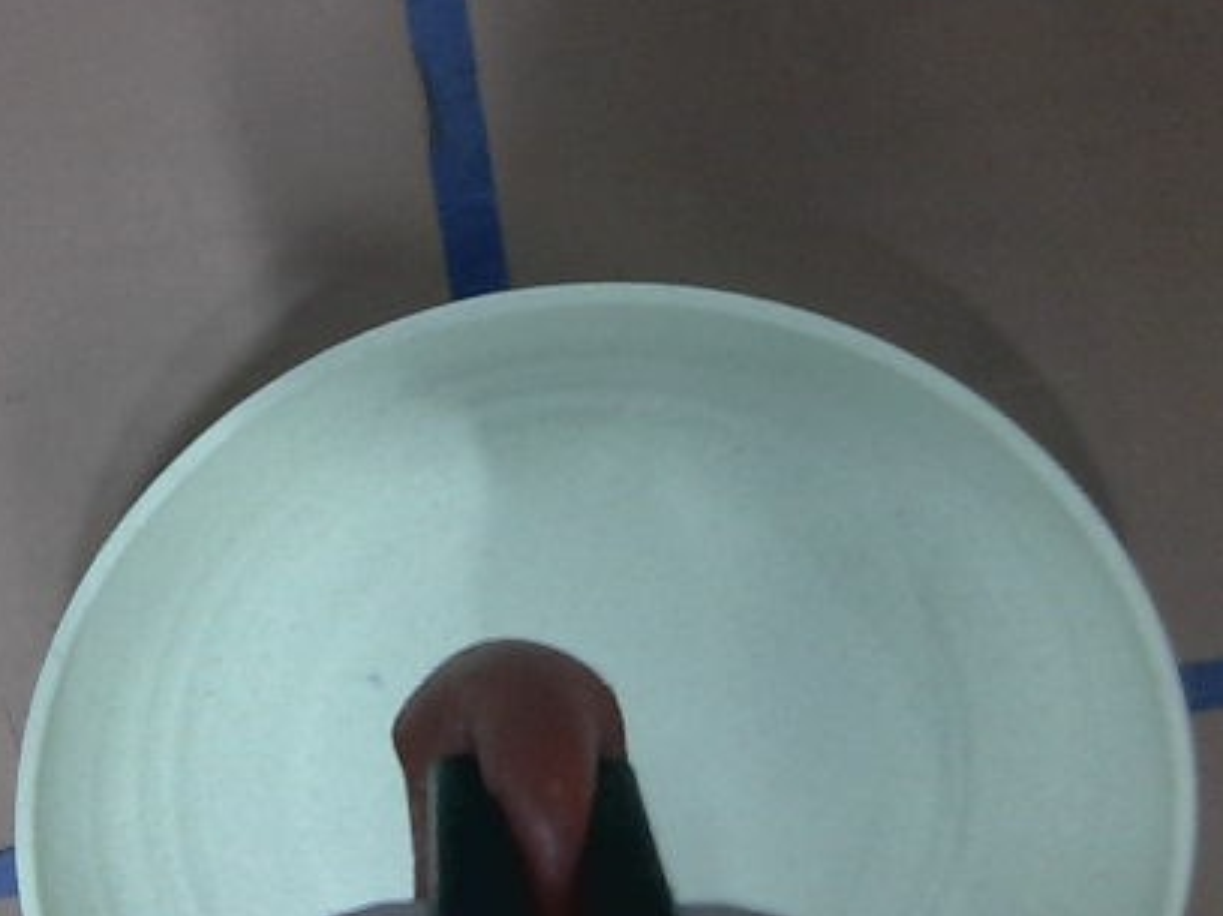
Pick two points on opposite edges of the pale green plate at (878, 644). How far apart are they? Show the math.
True span ≈ 18.2 cm
Opposite edges: (52, 650), (1167, 650)
Span in the image = 1167 − 52 = 1115 px
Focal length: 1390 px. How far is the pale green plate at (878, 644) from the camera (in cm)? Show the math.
Depth = focal length × true span / span in the image = 1390 × 18.2 / 1115 = 22.7 cm
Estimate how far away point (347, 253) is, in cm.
24.1
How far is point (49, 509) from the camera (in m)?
0.252
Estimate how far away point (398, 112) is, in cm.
23.6
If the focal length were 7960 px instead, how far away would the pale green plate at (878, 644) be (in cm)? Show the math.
Depth = focal length × true span / span in the image = 7960 × 18.2 / 1115 = 129.9 cm
